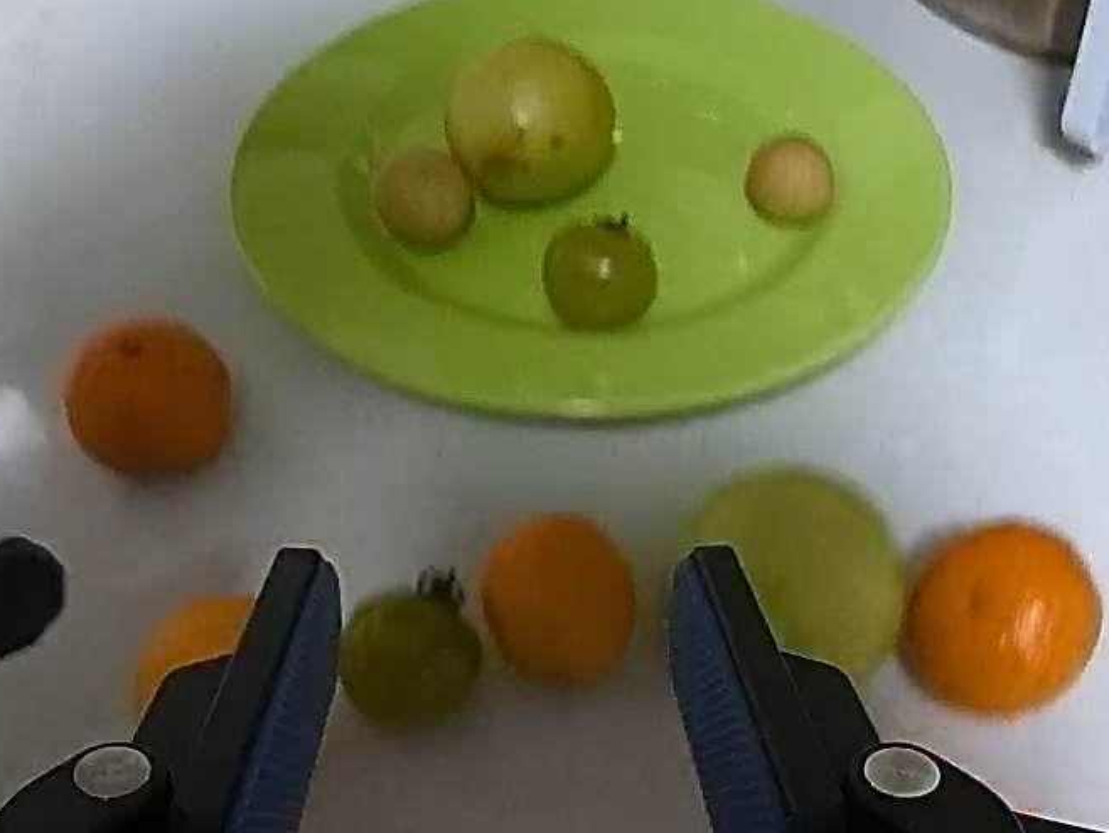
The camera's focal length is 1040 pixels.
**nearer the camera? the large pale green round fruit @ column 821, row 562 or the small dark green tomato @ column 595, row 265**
The large pale green round fruit

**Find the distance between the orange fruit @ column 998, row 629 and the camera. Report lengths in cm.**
Approximately 17.4 centimeters

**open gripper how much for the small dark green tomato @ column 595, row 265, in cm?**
Approximately 2.9 centimeters

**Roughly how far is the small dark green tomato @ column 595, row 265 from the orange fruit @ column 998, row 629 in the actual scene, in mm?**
Approximately 134 millimeters

